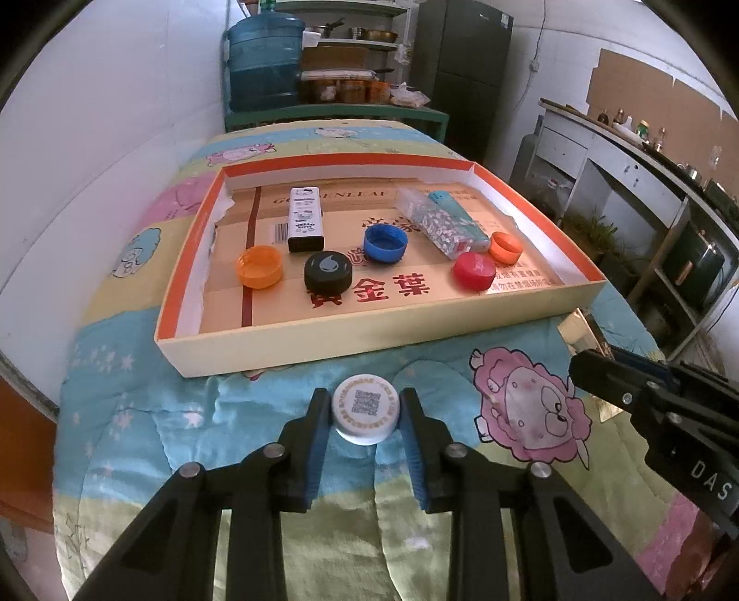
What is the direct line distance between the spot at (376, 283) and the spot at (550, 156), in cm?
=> They're about 144.7 cm apart.
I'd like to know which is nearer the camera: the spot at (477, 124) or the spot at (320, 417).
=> The spot at (320, 417) is the nearer one.
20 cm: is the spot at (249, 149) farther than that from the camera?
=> yes
